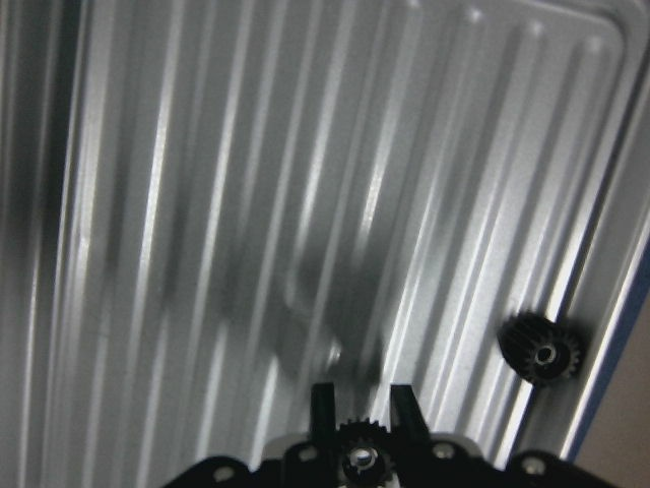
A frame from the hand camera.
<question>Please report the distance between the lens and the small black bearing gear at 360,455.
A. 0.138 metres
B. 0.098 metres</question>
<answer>A</answer>
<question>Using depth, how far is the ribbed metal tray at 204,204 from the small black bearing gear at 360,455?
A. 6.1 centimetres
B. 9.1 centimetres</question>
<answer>B</answer>
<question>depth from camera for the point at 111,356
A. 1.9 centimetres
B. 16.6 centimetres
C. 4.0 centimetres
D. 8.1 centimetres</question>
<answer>B</answer>
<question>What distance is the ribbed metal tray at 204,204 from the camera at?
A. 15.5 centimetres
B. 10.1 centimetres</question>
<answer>A</answer>
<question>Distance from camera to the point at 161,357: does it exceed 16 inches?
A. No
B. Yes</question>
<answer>A</answer>
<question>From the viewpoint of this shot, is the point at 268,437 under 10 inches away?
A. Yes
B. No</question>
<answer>A</answer>
